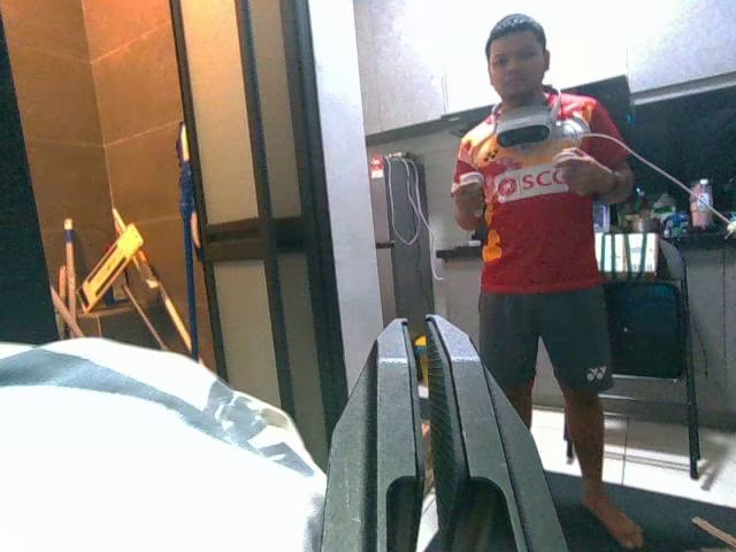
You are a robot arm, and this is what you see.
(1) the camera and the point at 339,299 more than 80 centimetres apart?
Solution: Yes
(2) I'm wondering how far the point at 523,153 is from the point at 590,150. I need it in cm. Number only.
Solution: 16.4
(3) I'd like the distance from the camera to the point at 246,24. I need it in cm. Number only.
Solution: 94.7
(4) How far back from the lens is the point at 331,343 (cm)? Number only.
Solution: 105.2
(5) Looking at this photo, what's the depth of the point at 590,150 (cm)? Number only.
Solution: 117.9
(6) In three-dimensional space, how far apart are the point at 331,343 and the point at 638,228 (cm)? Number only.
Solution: 123.5
